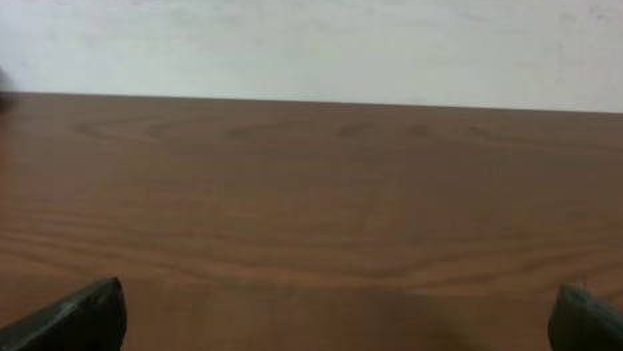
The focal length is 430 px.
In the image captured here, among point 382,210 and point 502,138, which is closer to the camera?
point 382,210

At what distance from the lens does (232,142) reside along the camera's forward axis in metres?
0.53

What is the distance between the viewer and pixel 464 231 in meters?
0.38

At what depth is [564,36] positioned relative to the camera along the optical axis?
0.53m

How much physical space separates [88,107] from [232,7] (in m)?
0.24

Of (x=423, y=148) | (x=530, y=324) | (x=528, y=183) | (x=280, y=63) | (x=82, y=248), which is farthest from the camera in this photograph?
(x=280, y=63)

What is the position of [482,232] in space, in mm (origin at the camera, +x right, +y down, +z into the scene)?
(151, 50, 375)

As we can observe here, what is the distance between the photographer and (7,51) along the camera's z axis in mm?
633

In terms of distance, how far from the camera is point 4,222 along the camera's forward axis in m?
0.40

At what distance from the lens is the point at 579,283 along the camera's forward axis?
323 mm

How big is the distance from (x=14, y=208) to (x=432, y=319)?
0.39 metres

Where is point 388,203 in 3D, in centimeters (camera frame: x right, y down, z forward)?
(7.5, 2.7, 41.5)

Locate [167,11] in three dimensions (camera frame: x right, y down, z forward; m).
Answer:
(-0.189, -0.218, 0.575)

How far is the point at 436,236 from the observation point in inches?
14.70

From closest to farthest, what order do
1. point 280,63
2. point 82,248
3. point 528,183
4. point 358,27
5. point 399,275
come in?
1. point 399,275
2. point 82,248
3. point 528,183
4. point 358,27
5. point 280,63

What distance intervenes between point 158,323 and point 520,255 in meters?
0.28

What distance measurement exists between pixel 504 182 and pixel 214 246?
0.30 m

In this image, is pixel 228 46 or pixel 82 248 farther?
pixel 228 46

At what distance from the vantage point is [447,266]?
343 mm

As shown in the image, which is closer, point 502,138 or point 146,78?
point 502,138

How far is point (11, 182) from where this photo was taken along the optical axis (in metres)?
0.46

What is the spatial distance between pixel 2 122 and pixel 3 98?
0.309ft

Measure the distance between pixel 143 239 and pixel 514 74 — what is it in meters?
0.50
